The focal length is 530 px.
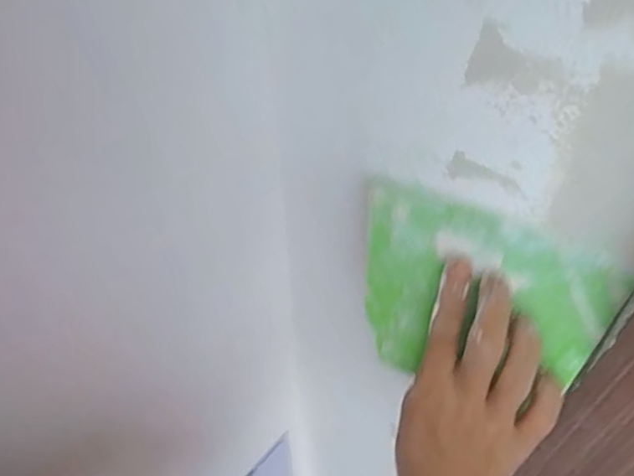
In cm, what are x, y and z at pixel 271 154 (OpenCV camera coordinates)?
(-4.5, -8.1, 51.4)

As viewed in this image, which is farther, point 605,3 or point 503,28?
point 503,28

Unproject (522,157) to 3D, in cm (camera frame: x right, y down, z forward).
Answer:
(12.0, -4.7, 31.8)

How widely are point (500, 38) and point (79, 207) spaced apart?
1.151 feet

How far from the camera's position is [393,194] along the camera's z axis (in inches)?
15.07

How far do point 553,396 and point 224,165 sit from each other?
1.082ft

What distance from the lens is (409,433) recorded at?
0.37 metres

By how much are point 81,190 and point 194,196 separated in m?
0.11

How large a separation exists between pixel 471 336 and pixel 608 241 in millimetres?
95

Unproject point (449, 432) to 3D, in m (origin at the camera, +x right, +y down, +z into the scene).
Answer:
(0.087, 0.128, 0.353)

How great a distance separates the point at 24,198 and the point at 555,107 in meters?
0.38

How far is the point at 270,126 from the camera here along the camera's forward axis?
0.49m

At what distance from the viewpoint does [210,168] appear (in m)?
0.49

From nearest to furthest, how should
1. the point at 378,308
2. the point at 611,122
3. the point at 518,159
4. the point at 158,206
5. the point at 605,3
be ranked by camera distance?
the point at 605,3 → the point at 611,122 → the point at 518,159 → the point at 378,308 → the point at 158,206

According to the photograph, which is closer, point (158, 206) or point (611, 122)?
point (611, 122)

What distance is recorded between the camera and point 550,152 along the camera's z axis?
1.000 feet

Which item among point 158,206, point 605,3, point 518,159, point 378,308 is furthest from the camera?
point 158,206

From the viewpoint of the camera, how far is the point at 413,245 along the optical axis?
38.6cm

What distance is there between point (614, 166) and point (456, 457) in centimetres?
20.3

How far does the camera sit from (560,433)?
39.7cm

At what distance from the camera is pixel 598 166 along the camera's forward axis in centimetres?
29.2

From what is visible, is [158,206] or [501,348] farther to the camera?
[158,206]

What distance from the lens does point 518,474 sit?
0.46 metres
